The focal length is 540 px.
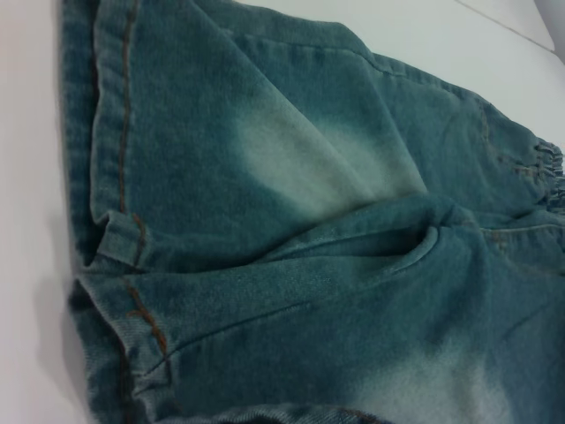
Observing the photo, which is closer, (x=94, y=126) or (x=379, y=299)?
(x=94, y=126)

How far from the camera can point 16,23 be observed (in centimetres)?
23.3

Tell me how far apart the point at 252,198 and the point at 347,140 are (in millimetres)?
108

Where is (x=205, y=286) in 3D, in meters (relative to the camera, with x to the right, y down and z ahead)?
(-0.029, 0.029, 0.220)

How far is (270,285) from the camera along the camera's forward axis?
0.781 feet

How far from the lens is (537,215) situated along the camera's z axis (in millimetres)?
462

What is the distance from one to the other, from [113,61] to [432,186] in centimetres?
24.8

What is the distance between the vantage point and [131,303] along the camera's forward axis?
20.0cm

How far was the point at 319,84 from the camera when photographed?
1.178 feet

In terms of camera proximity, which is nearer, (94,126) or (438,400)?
(94,126)

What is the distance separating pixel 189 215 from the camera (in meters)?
0.248

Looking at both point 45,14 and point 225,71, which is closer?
point 45,14

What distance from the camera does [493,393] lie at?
13.68 inches

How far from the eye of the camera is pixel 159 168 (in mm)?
250

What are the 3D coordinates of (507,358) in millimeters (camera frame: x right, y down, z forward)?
(159, 99, 374)

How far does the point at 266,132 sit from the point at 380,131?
0.357ft

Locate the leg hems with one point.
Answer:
(124, 256)

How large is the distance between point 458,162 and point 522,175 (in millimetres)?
102
